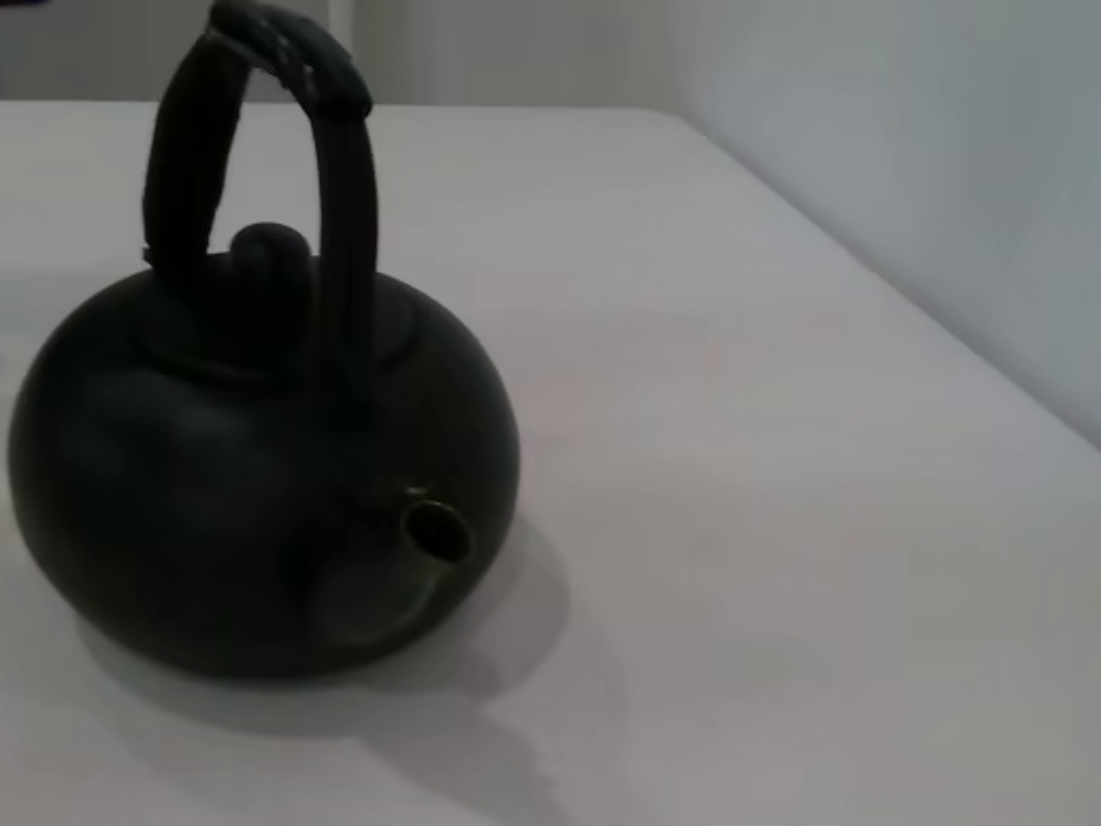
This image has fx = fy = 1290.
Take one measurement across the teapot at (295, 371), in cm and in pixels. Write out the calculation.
True size ≈ 11.2 cm
Edges: (116, 283), (518, 481)
Size in the image = √((518 − 116)² + (481 − 283)²) = 448 px
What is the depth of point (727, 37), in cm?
69.2
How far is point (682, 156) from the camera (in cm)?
70.5
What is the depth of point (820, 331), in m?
0.542
